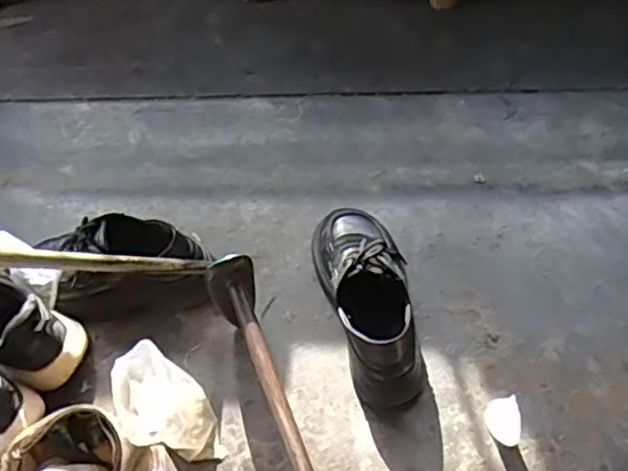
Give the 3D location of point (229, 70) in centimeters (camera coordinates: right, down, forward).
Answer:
(-13.0, -25.2, 101.4)

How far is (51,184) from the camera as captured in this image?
93.5cm

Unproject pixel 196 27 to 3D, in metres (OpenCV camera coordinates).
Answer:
(-0.188, -0.333, 1.057)

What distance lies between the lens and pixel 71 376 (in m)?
0.752

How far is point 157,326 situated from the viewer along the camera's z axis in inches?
31.96

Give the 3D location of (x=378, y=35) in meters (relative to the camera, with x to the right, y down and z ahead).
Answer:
(0.099, -0.309, 1.021)

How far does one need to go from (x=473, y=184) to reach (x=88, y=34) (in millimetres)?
668

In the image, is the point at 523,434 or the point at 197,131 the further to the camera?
the point at 197,131

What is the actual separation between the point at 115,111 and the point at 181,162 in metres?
0.145

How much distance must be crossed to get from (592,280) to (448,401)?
23.5cm

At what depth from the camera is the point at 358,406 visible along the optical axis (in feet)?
2.418

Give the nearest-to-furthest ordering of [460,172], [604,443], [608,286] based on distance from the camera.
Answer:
[604,443]
[608,286]
[460,172]

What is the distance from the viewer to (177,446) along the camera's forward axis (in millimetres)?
694

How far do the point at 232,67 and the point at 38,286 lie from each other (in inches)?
17.51

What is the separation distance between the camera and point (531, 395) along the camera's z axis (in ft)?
2.400

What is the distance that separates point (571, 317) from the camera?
775 mm

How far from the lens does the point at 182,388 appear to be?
72.8 cm

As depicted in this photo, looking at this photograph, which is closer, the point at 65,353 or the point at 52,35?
the point at 65,353

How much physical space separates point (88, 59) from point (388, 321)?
0.666 meters

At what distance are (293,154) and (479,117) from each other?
0.264 meters

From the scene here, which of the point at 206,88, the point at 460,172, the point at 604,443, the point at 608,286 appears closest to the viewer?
the point at 604,443

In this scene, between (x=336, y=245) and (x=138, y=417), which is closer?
(x=138, y=417)

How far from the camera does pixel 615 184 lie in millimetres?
870
